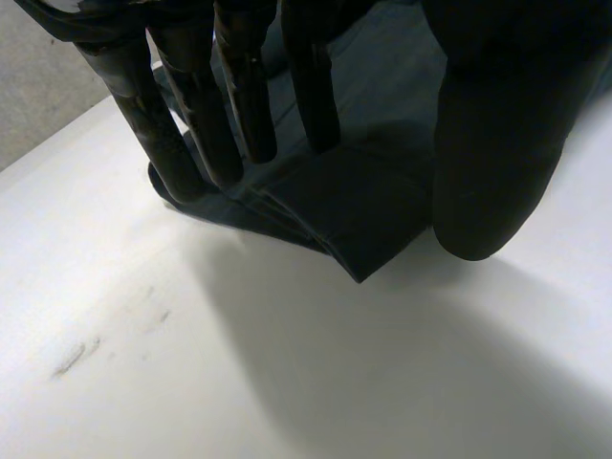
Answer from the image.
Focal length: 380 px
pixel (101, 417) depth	5.9 inches.
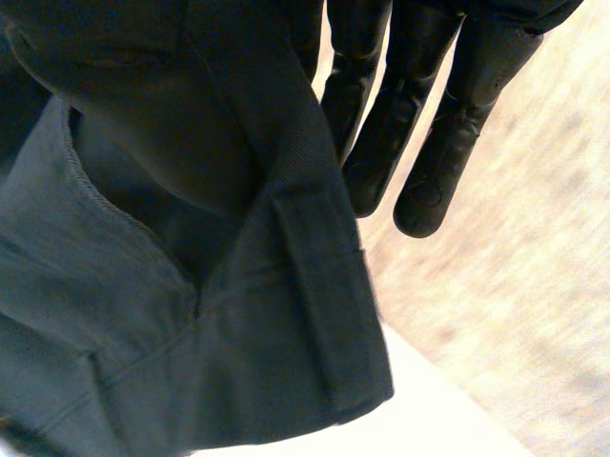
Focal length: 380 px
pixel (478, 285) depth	25.0 inches.
